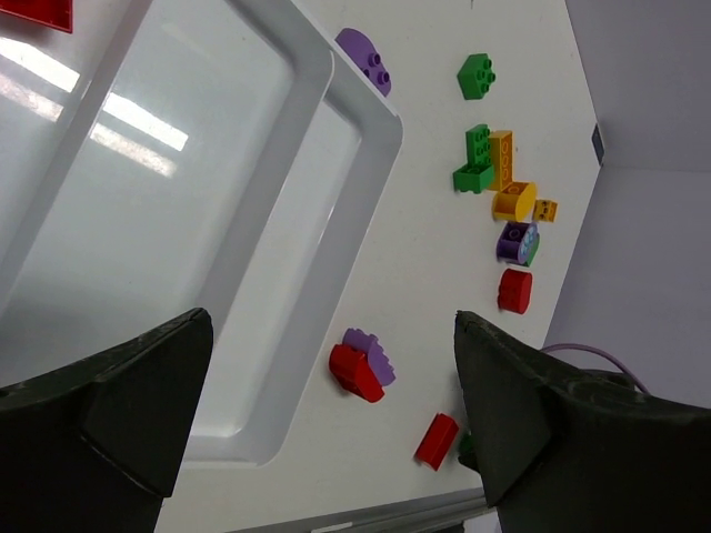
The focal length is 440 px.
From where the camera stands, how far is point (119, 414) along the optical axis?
90 mm

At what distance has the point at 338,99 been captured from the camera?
1.047 feet

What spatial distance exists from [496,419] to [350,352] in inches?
10.93

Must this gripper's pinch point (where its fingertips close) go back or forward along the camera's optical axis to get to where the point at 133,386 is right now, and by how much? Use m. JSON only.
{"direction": "back", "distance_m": 0.053}

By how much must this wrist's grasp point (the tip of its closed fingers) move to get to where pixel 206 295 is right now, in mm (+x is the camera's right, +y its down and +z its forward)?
(-83, -1, 123)

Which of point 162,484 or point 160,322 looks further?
point 160,322

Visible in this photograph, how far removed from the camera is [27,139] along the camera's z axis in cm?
19.7

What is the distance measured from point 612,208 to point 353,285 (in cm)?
76.4

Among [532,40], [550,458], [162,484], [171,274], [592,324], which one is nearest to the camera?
[550,458]

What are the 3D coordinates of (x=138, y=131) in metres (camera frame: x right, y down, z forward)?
(-0.111, -0.074, 0.230)

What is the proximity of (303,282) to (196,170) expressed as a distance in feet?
0.397

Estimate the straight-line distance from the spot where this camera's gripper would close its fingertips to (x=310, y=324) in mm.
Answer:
180

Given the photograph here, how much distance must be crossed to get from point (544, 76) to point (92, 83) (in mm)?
577

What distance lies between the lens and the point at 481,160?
0.488 metres

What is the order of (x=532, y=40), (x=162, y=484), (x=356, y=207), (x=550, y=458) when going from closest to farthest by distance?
(x=550, y=458) → (x=162, y=484) → (x=356, y=207) → (x=532, y=40)

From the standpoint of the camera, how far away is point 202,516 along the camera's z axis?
32.2 centimetres

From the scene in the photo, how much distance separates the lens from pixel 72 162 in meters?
0.195

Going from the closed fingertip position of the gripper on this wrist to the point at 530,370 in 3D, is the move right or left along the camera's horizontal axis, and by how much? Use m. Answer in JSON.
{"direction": "right", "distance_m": 0.044}

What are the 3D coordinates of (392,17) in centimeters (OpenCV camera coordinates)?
(3.7, -20.7, 35.3)

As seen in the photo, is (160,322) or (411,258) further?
(411,258)

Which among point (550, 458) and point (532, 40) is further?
point (532, 40)

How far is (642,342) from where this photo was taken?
2.636ft

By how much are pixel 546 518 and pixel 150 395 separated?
89 millimetres

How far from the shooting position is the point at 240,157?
0.911ft

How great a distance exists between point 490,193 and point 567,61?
10.68 inches

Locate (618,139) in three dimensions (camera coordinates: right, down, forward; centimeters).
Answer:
(52.4, -25.4, 83.4)

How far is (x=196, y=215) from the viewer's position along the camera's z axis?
26.4 cm
